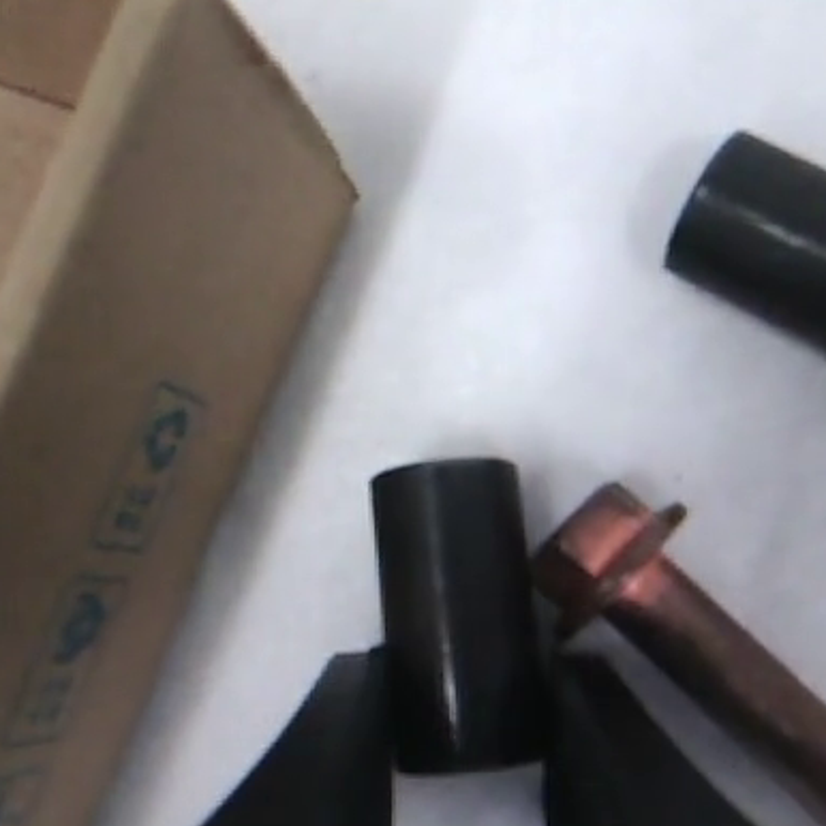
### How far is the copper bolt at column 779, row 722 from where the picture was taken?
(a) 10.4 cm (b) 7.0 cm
a

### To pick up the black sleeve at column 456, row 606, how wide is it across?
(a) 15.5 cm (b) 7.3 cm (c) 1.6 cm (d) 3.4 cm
c

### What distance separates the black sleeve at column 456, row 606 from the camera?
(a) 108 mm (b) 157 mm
a

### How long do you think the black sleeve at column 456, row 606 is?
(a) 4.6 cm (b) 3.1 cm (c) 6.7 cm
b

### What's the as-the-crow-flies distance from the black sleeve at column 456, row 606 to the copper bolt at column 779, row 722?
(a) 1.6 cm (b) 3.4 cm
b

